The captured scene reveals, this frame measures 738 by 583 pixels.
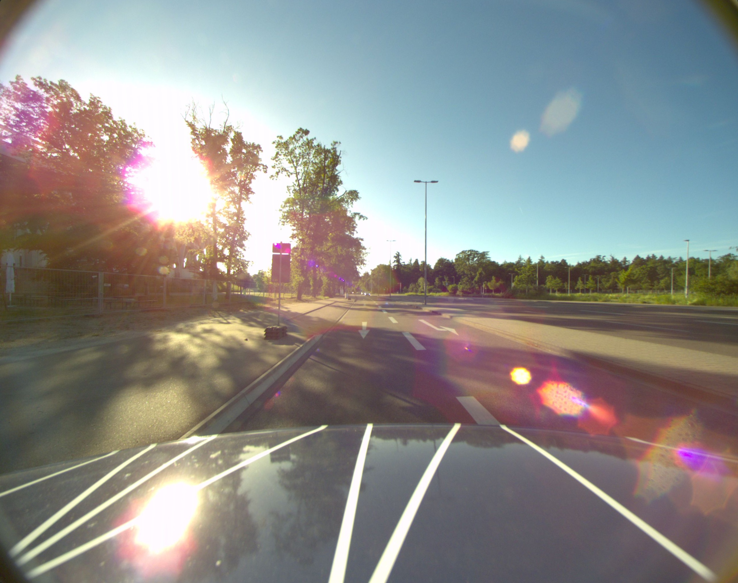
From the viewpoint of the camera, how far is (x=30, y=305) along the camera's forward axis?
1641cm

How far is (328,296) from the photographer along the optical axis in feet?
164

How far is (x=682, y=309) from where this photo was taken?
1712cm

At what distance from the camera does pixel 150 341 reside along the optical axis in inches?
303

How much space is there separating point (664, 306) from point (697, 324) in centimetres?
1333

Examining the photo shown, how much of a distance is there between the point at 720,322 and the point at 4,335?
26.6 m

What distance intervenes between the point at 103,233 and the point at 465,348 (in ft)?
99.9

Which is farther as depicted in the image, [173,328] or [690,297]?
[690,297]

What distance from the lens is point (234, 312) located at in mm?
16134

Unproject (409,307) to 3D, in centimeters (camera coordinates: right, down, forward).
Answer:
(363, 124, 2404)

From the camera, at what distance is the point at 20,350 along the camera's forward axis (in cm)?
625

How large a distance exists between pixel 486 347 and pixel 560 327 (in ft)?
18.7

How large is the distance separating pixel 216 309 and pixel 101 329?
871 centimetres

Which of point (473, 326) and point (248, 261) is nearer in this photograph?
point (473, 326)

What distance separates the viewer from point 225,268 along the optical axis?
3195 cm

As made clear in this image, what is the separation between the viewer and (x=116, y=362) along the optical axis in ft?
18.0

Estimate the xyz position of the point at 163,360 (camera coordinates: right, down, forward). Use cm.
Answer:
(-460, 146, 574)

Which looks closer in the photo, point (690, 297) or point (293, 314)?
point (293, 314)

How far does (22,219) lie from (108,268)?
20.8 ft

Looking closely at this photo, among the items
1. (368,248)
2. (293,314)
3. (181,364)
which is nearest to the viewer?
(181,364)

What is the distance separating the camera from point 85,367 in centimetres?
513

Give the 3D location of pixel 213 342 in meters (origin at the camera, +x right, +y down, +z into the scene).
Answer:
(-4.67, 1.44, 7.72)

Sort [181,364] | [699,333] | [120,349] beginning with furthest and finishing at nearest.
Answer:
[699,333]
[120,349]
[181,364]
